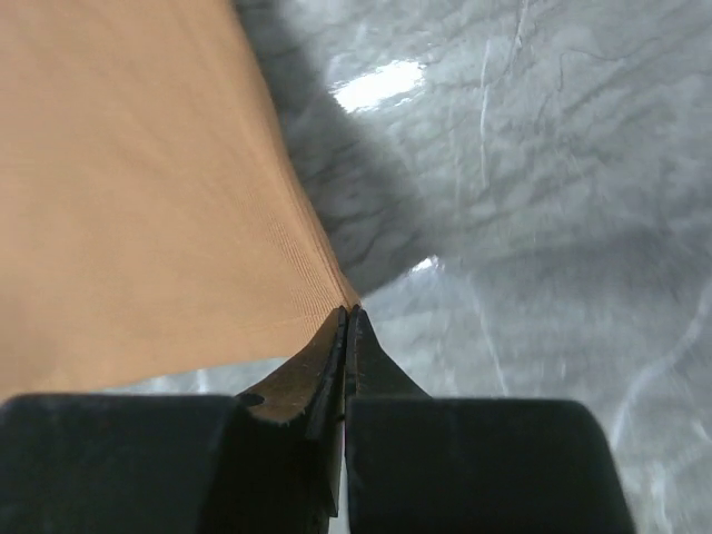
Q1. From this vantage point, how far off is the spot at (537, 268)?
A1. 16.9 cm

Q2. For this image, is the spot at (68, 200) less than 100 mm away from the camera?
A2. no

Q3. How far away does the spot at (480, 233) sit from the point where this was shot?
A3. 17.2 cm

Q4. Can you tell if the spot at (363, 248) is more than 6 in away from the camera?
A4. yes

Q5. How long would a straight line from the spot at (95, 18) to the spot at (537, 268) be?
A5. 22.0 cm

